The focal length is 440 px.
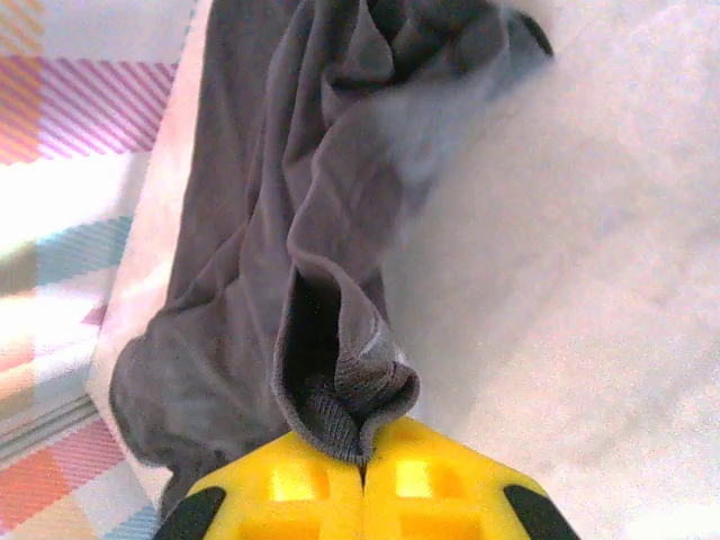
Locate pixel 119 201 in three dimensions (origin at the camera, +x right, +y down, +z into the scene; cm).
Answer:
(-21.9, -6.5, 41.0)

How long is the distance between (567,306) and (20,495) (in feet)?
2.780

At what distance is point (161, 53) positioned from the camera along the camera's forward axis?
1.010 feet

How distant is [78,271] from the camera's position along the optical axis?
460 mm

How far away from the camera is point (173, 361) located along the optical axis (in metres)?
0.376

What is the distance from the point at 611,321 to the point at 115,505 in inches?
32.77

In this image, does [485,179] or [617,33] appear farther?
[485,179]

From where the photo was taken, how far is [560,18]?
0.159 metres

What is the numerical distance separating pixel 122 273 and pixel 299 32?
1.250 ft

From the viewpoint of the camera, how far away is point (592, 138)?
6.46 inches

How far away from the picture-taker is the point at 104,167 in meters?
0.362

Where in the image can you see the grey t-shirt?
[293, 203]

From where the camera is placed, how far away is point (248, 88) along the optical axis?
0.842ft

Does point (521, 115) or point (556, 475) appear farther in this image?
point (556, 475)

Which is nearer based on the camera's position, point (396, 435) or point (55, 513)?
point (396, 435)

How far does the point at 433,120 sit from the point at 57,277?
432 mm

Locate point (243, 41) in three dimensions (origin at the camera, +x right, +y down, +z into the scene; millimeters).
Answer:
(-63, -130, 247)

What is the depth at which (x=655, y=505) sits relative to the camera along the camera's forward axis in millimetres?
191
